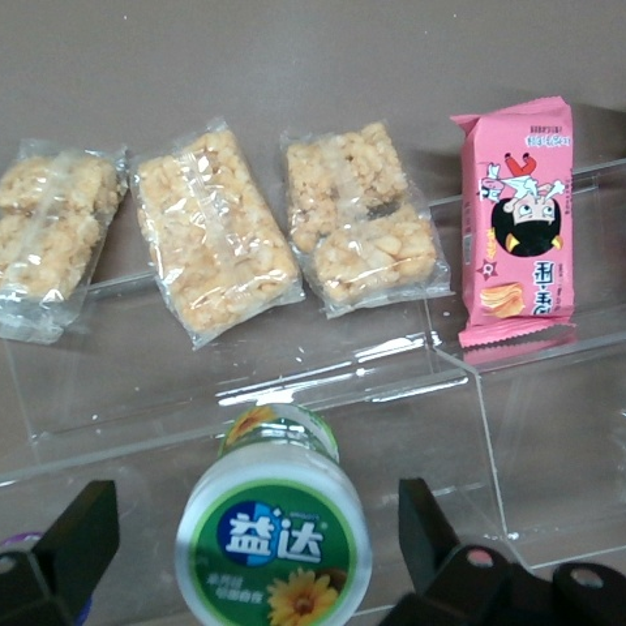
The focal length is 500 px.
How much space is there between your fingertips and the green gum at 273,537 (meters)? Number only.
0.02
